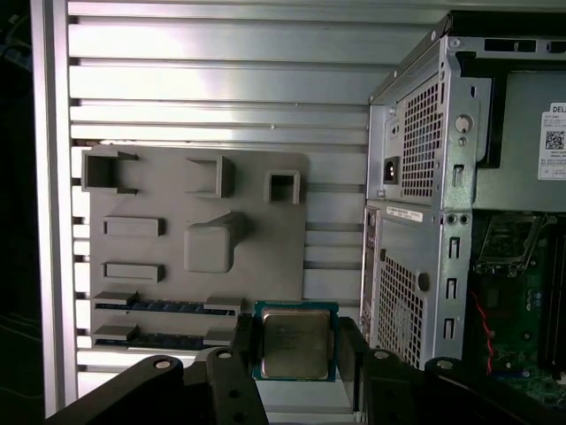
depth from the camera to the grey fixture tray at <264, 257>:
36 centimeters
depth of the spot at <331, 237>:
36 centimeters
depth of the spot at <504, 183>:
20 centimeters
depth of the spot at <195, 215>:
35 centimeters
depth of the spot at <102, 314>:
36 centimeters
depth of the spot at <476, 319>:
35 centimeters
